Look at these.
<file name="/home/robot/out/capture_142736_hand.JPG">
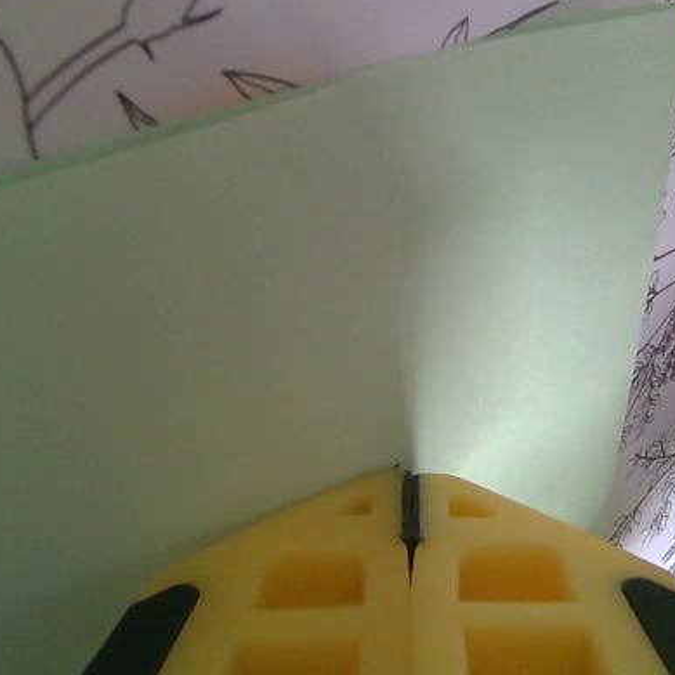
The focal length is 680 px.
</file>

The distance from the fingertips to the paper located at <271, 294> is 1.7 in.
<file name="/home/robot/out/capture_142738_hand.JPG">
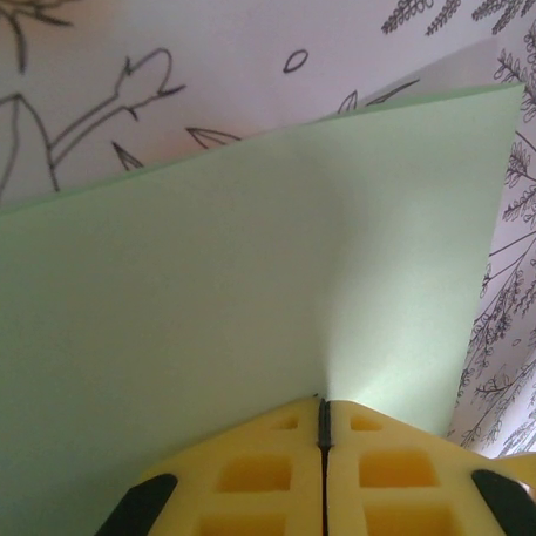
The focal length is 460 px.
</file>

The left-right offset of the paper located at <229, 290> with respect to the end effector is 0.6 in left.
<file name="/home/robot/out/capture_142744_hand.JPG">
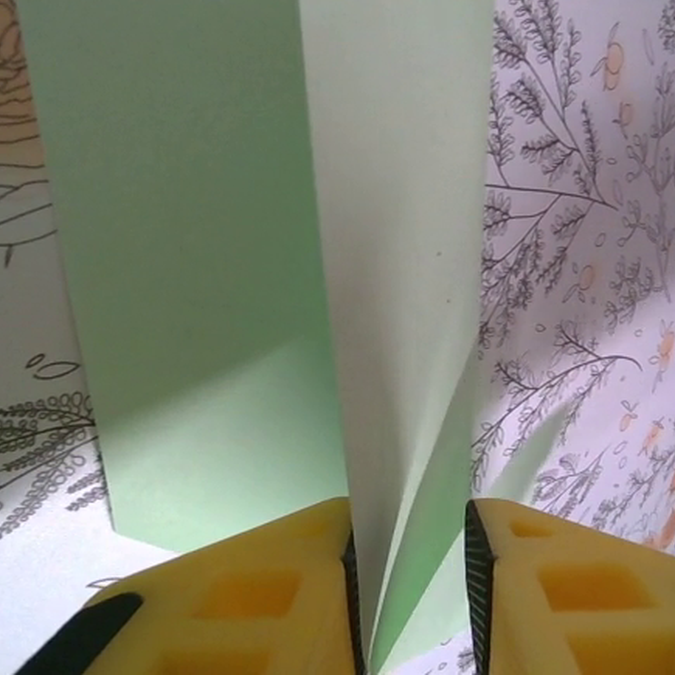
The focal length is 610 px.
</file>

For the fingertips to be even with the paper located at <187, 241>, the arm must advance 1.0 in.
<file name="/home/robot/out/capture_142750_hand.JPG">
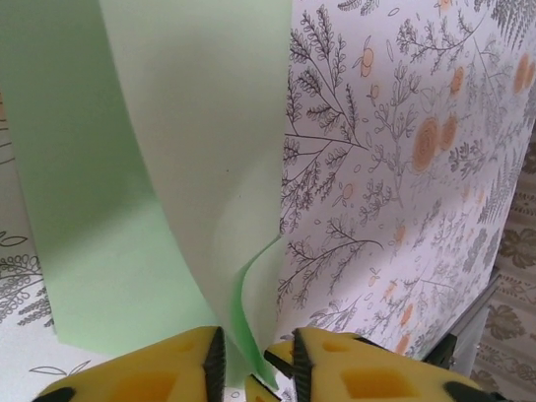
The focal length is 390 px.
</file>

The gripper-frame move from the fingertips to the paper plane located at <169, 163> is 1.1 in left, 1.2 in up and 1.9 in forward.
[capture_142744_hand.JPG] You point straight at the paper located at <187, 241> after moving 1.5 in left and 1.5 in up.
